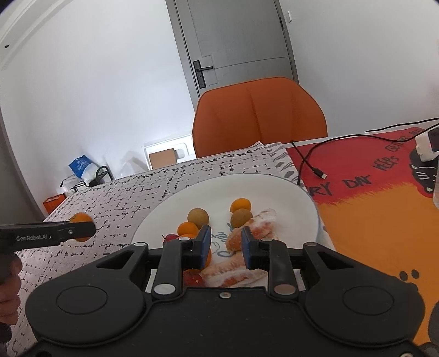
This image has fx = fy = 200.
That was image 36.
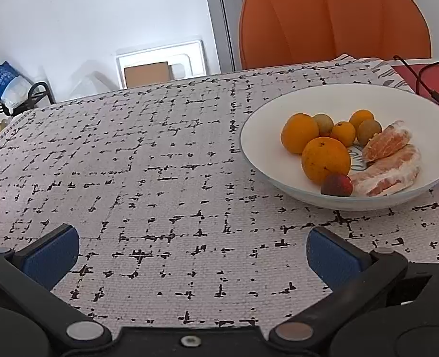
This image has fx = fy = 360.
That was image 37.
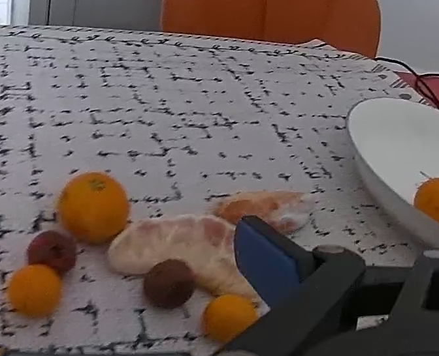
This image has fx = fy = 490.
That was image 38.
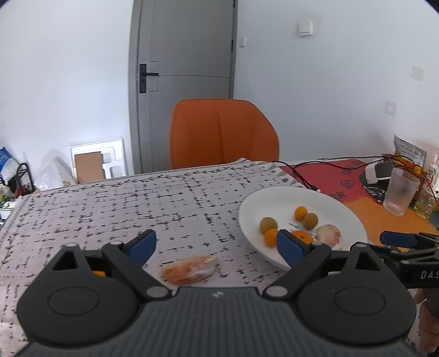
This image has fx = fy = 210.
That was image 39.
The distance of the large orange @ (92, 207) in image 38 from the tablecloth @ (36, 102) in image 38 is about 14.9 centimeters.
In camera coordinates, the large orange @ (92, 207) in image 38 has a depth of 24.1 centimeters.
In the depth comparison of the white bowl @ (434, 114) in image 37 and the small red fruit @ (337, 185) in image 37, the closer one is the small red fruit.
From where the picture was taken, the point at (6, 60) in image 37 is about 175.1 centimeters away.
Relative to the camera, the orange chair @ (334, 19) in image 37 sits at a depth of 75.8 centimeters.
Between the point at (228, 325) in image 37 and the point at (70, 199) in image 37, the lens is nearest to the point at (228, 325) in image 37.
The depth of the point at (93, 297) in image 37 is 23.3 centimeters.
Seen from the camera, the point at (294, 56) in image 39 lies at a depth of 93.5 centimeters.
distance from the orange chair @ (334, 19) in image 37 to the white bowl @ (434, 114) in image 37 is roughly 56.4 centimeters
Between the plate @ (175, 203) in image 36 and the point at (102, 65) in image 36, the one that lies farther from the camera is the point at (102, 65) in image 36.
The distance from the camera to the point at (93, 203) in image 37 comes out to 33.2 centimeters.
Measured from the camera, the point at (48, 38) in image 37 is 168.2 centimeters away.
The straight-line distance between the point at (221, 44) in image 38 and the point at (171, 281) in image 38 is 37.4 centimeters.
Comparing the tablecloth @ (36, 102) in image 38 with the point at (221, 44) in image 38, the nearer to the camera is the tablecloth @ (36, 102) in image 38.
